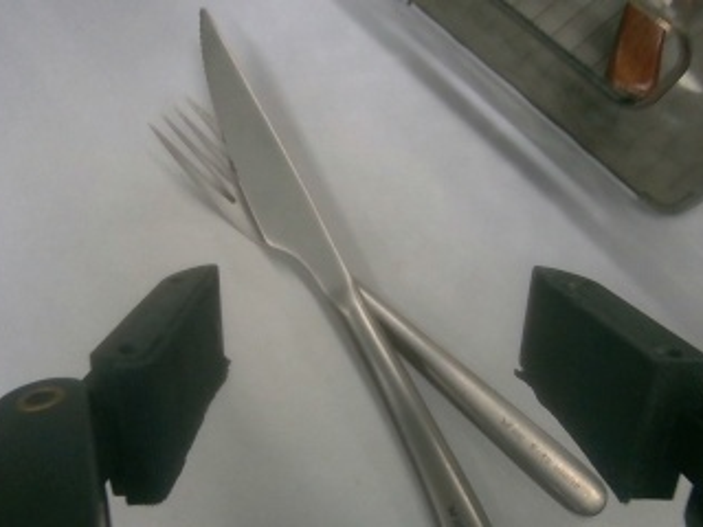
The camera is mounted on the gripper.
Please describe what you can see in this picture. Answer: A metal knife lies across a fork on a white surface between two dark gripper fingers, with part of a tray-like object and something brown in the top right corner.
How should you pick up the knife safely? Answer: Grip it by the handle, away from the blade.
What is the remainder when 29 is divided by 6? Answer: The remainder is 5.
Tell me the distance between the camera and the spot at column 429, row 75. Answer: Roughly 0.192 m.
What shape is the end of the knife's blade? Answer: The blade tapers to a narrow point.
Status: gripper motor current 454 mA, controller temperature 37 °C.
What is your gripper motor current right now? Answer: 454 mA
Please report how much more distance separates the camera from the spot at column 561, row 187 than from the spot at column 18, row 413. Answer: I'd say 0.118 m.
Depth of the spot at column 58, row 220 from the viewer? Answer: Estimated at 0.184 m.
